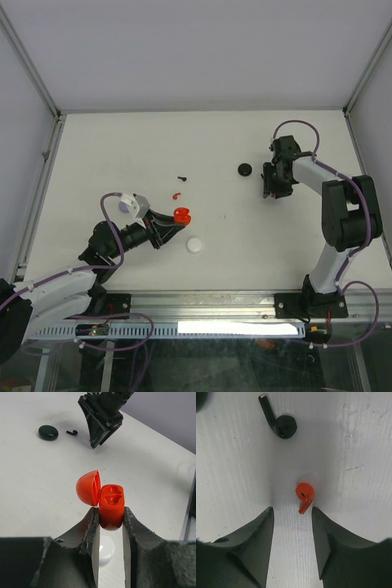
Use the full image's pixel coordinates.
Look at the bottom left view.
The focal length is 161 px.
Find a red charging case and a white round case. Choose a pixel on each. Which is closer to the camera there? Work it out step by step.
Red charging case: pixel (112, 505), depth ≈ 12.1 cm
White round case: pixel (103, 549), depth ≈ 26.2 cm
Compare the depths: 12.1 < 26.2
Answer: red charging case
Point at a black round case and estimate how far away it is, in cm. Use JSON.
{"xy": [48, 432], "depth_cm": 40.5}
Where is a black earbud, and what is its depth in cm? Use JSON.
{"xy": [73, 433], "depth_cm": 46.3}
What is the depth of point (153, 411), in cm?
68.4
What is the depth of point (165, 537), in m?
0.335
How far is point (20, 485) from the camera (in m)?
0.302
